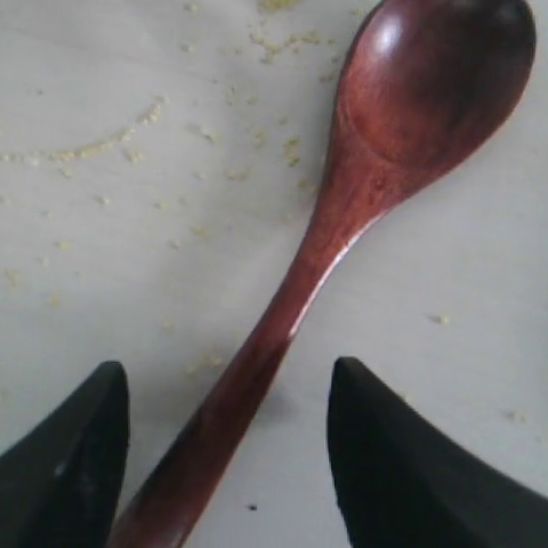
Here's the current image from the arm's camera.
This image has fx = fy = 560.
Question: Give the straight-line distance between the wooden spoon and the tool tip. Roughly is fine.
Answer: About 4 inches.

